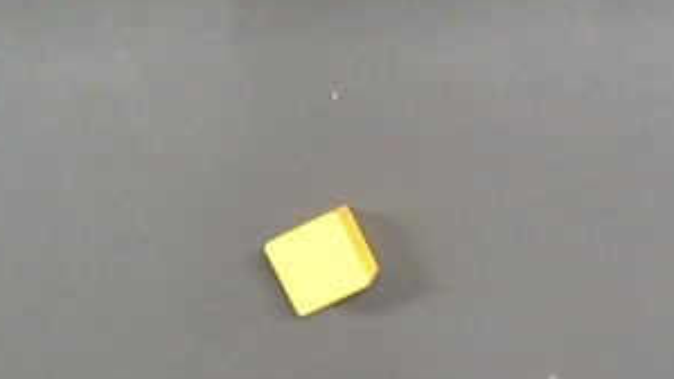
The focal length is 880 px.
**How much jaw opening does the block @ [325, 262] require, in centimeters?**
5.5 cm

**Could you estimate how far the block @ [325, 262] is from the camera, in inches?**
21.0 in

